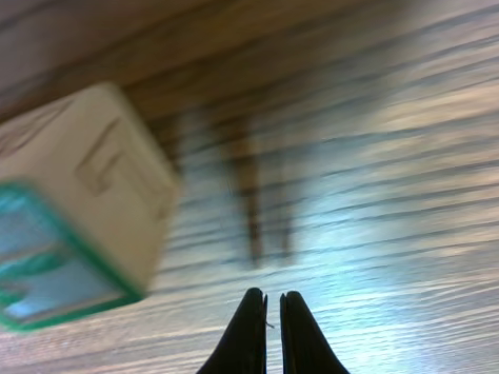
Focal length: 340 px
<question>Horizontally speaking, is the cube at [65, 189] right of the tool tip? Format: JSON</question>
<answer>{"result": false}</answer>
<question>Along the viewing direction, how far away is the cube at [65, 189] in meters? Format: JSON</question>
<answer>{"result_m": 0.048}</answer>
